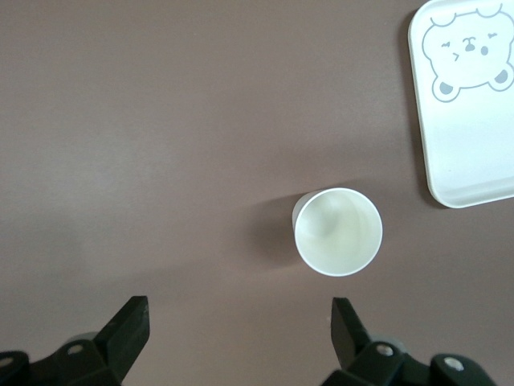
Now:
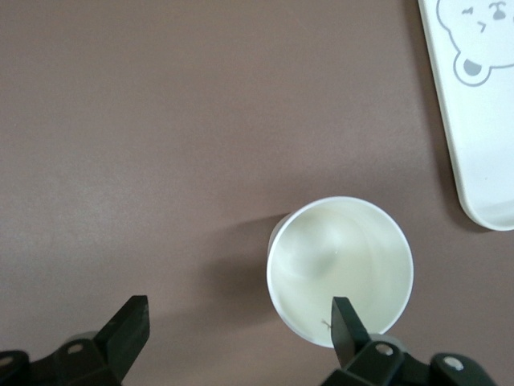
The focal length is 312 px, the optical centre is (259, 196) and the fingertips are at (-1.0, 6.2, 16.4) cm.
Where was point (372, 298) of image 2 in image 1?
[356, 251]
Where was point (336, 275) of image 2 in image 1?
[336, 236]
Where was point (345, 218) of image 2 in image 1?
[344, 199]
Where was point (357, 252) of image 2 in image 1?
[351, 221]
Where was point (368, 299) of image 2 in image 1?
[354, 251]
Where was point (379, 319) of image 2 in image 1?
[359, 262]
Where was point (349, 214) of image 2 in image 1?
[348, 197]
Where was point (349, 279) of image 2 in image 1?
[344, 239]
